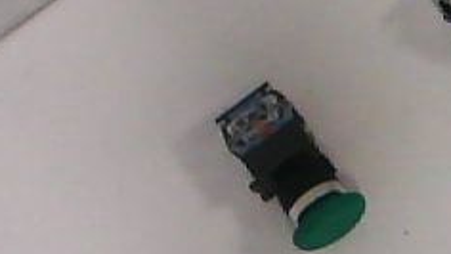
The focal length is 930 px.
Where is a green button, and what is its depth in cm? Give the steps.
Position in the image: (335, 214)
Edges: (292, 240), (363, 198)
Apparent span = √((363 - 292)² + (240 - 198)²) = 82 px
Real span ≈ 3.6 cm
Depth = focal length · real span / apparent span = 930 · 3.6 / 82 = 40.8 cm
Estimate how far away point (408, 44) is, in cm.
45.8
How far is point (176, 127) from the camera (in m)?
0.459
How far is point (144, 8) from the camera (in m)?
0.493
